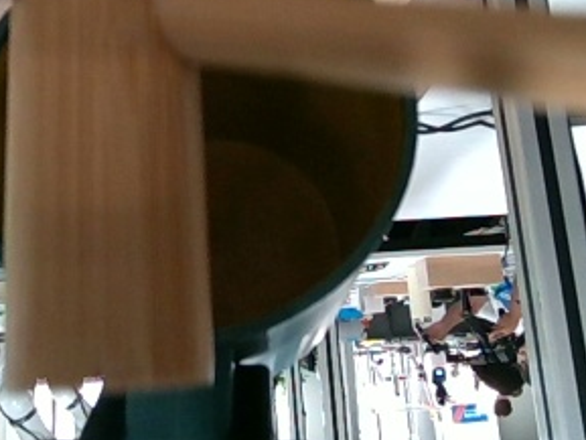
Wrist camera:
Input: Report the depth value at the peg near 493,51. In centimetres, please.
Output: The peg near 493,51 is at a depth of 8.0cm.
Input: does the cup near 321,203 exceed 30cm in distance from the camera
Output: No
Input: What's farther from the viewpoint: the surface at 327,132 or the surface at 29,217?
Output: Ranking the surface at 327,132 and the surface at 29,217 by depth, the farther comes out as the surface at 327,132.
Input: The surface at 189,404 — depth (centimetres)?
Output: From the viewpoint of this photo, the surface at 189,404 is 13.3cm away.
